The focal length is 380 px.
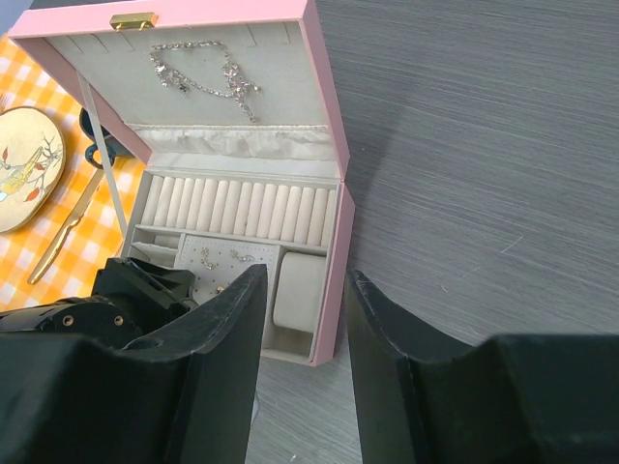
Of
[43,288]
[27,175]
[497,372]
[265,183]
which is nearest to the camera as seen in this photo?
[497,372]

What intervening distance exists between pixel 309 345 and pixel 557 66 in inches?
15.74

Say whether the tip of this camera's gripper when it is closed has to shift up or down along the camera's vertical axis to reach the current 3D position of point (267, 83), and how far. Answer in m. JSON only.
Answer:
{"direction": "up", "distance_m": 0.130}

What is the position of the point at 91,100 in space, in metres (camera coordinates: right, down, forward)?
(-0.199, -0.119, 0.340)

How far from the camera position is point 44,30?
0.264m

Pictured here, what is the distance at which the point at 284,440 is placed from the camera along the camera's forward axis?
1.288 feet

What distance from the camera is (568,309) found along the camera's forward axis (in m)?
0.356

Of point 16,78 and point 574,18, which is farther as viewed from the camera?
point 16,78

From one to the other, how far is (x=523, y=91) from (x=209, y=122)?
339mm

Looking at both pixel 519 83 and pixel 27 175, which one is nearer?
pixel 519 83

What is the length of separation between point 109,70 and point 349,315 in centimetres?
30.2

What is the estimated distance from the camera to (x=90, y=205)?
522 mm

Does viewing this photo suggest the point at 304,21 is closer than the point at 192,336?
No

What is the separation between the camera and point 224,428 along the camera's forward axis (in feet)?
0.266

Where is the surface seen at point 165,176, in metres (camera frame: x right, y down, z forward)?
(-0.161, -0.061, 0.420)

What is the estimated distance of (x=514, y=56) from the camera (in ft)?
1.395

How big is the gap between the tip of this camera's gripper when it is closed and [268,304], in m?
0.211

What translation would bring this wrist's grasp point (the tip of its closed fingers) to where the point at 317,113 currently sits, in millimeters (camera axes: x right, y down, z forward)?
(8, -113, 157)

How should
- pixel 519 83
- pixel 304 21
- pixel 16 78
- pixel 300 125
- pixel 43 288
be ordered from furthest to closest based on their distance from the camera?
pixel 16 78, pixel 43 288, pixel 519 83, pixel 300 125, pixel 304 21

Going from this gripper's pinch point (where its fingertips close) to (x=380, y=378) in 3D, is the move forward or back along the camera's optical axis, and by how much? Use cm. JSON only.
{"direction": "back", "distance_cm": 7.5}

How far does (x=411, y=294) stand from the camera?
15.53 inches

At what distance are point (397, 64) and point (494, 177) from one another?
181mm

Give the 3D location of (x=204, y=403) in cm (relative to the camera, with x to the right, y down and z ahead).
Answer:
(-1.9, 3.0, 6.5)

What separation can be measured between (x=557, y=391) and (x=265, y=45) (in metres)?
0.263

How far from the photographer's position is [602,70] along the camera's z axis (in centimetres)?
39.8

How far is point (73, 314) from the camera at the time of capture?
0.203 m

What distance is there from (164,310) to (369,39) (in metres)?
0.411
